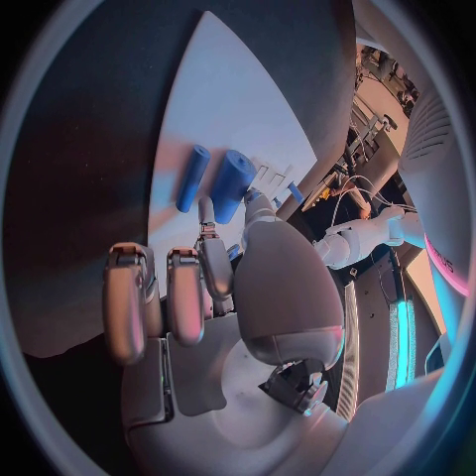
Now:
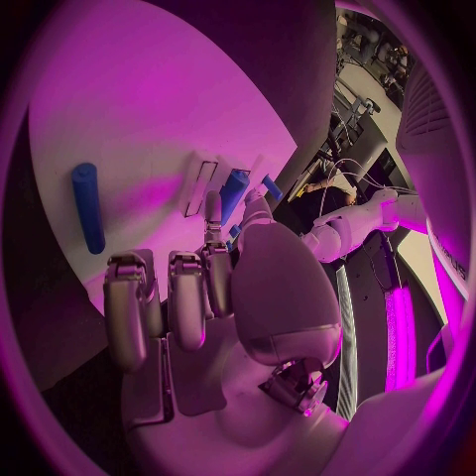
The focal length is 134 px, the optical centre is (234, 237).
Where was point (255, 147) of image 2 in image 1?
[288, 158]
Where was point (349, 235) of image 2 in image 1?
[358, 246]
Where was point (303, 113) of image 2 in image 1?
[324, 133]
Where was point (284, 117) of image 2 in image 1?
[310, 137]
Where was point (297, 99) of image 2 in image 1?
[321, 123]
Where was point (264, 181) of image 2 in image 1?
[289, 187]
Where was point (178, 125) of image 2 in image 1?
[250, 137]
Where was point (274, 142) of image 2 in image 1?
[300, 156]
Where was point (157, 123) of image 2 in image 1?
[241, 133]
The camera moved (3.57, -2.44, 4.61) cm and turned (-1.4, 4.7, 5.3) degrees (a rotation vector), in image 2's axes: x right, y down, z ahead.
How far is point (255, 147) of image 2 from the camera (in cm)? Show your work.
Match in image 1: (288, 158)
Lens distortion: too large to triangulate
Depth ~ 15.2 cm
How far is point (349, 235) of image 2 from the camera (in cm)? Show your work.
Match in image 1: (358, 246)
Lens distortion: too large to triangulate
Depth ~ 30.9 cm
